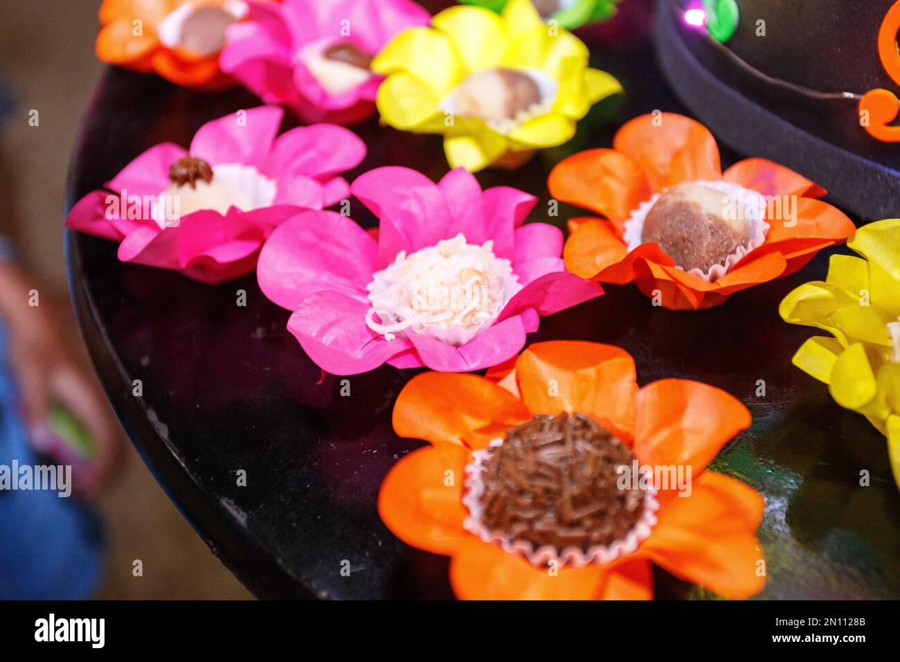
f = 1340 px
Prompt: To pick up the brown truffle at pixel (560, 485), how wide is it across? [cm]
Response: Approx. 3.0 centimetres.

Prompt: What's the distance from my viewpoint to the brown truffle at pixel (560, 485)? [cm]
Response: Approx. 25.1 centimetres.

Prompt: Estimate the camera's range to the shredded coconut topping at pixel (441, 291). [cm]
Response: Approx. 28.8 centimetres.

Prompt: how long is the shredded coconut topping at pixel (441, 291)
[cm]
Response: Approx. 3.2 centimetres.

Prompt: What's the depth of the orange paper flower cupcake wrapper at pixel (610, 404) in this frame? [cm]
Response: Approx. 27.1 centimetres.

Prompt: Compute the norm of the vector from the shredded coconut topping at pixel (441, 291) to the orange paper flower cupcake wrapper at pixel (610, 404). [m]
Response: Approx. 0.045 metres.

